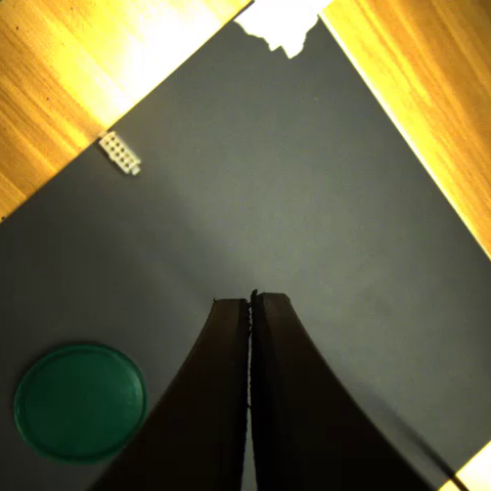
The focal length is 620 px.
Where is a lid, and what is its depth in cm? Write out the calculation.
Position in the image: (81, 401)
Edge pixels: (13, 403), (146, 403)
Apparent span = 146 - 13 = 133 px
Physical span ≈ 7.7 cm
Depth = focal length × physical span / apparent span = 620 × 7.7 / 133 = 35.9 cm
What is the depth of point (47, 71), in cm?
34.5
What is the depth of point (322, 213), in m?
0.396
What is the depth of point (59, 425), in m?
0.373
